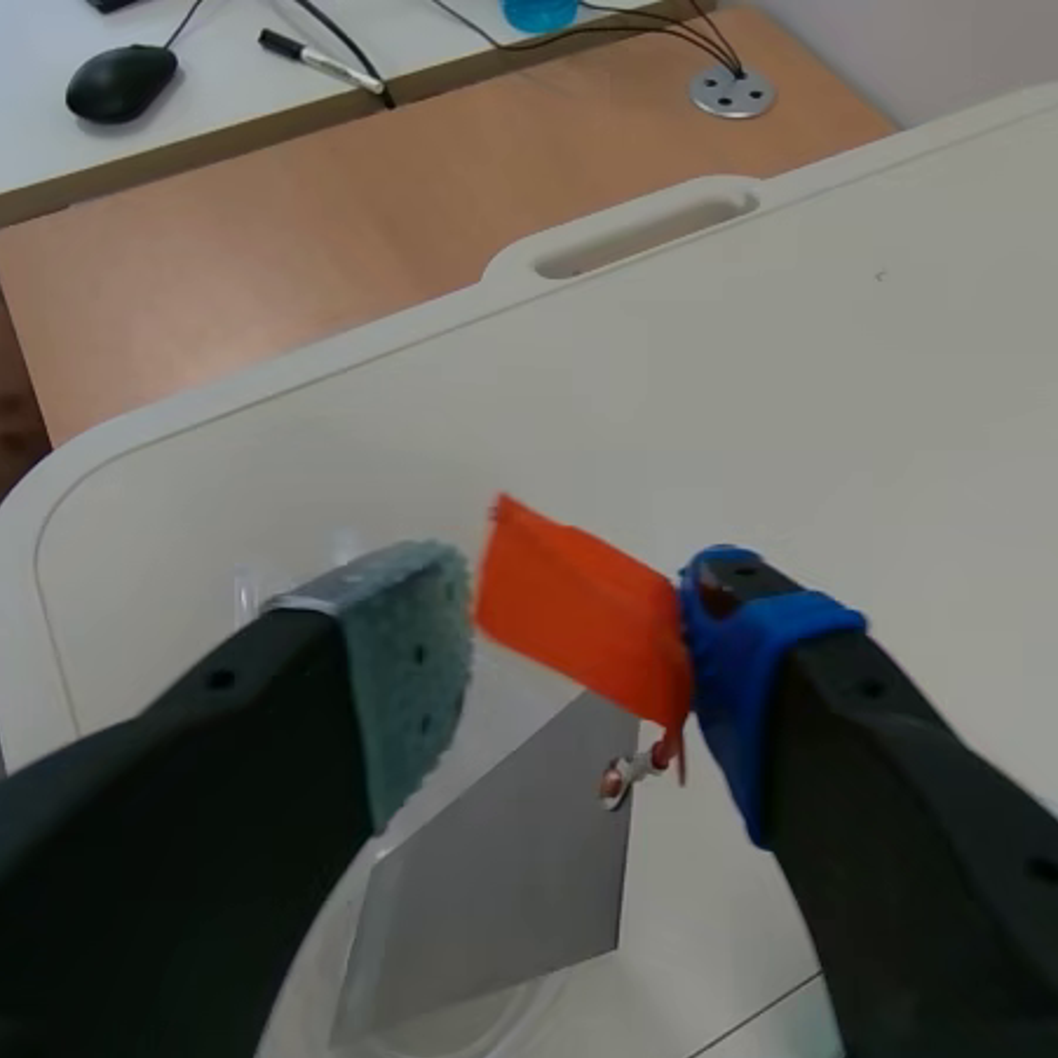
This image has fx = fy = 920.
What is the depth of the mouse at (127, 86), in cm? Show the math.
True size ≈ 5.5 cm
Edges: (97, 56), (147, 106)
Size in the image = sqrt((147 - 97)^2 + (106 - 56)^2) = 71 px
Distance = focal length * true size / size in the image = 920 * 5.5 / 71 = 71.3 cm
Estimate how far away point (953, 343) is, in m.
0.348
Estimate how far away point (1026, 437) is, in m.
0.326
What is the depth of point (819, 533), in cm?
30.4
